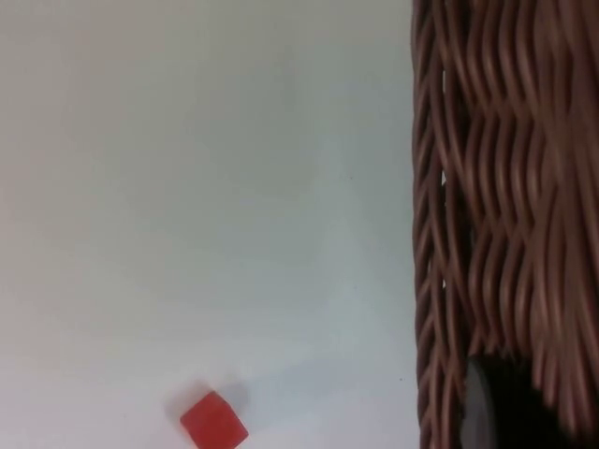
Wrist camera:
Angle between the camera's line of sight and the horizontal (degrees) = 66
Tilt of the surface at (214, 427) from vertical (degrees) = 87
